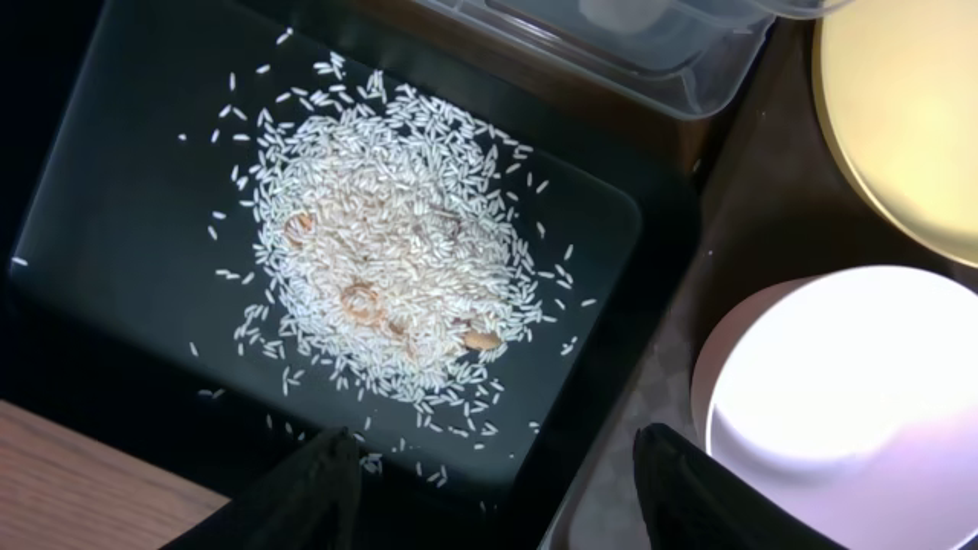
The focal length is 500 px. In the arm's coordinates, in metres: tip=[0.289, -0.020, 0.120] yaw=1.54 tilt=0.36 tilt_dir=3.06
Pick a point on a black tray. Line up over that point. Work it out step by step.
Black tray: at (119, 297)
Where the gripper would land: (484, 326)
Error right in the image ~ -0.163 m
Error up in the image ~ 0.010 m
Image right, in the arm's axes = (cos(yaw), sin(yaw)) = (cos(1.54), sin(1.54)) = (0.031, 1.000)
Image up, in the arm's axes = (-sin(yaw), cos(yaw)) = (-1.000, 0.031)
Move = error right * image right + error up * image up = -0.163 * (0.031, 1.000) + 0.010 * (-1.000, 0.031) = (-0.015, -0.163) m
Target = tip + move = (0.289, -0.020) + (-0.015, -0.163) = (0.274, -0.183) m
Length of the move = sqrt((-0.015)**2 + (-0.163)**2) = 0.164 m
Lined up already (within 0.02 m)? 0.164 >= 0.02, so no
